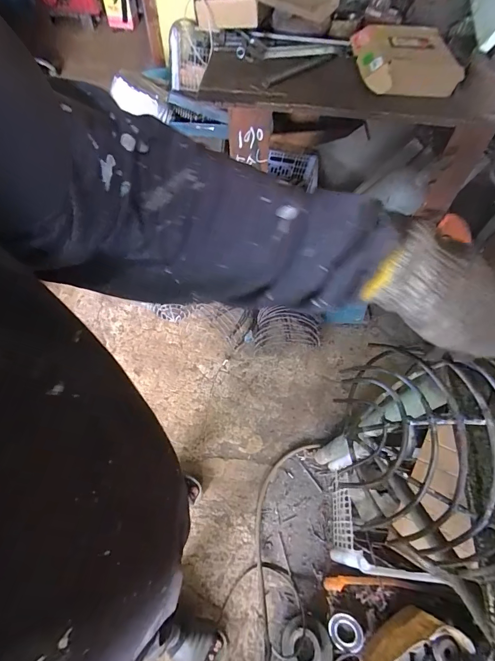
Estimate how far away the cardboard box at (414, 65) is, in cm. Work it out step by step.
Edges: (357, 68), (463, 68)
True size: about 31.0 cm
Apparent size = 463 - 357 = 106 px
Focal length: about 350 px
Depth = focal length * true size / apparent size = 350 * 31.0 / 106 = 102.4 cm
